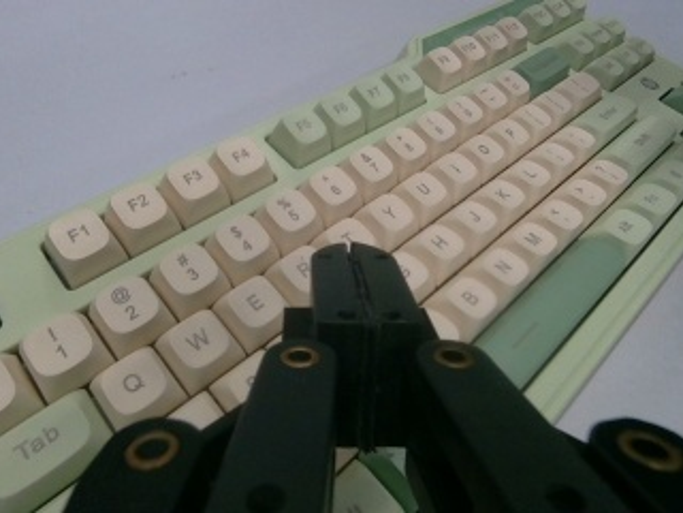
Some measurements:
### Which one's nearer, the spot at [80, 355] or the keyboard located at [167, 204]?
spot at [80, 355]

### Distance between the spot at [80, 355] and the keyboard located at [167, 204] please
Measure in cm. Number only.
5.2

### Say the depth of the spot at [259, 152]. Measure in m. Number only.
0.158

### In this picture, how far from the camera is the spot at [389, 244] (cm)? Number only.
15.6

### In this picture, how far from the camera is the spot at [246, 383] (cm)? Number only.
11.6

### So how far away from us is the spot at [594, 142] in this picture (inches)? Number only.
8.1

